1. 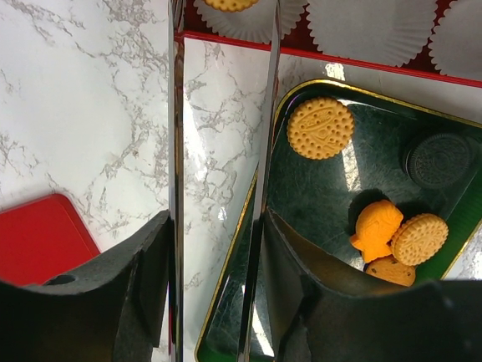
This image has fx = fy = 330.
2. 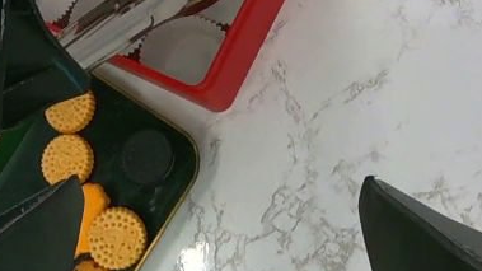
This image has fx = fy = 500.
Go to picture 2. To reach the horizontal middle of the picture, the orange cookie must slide right.
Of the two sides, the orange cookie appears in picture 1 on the right.
